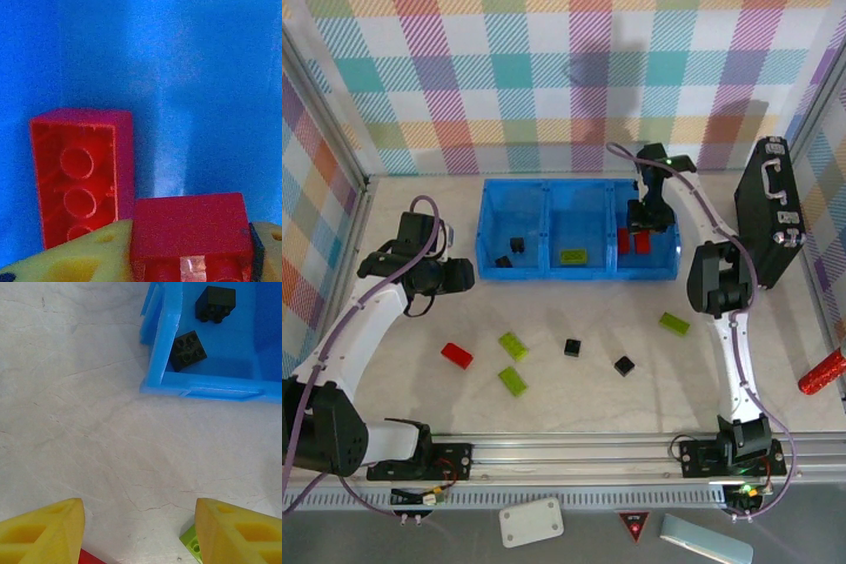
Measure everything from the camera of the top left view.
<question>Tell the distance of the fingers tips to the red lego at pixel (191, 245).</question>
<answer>My estimate: 1.3 centimeters.</answer>
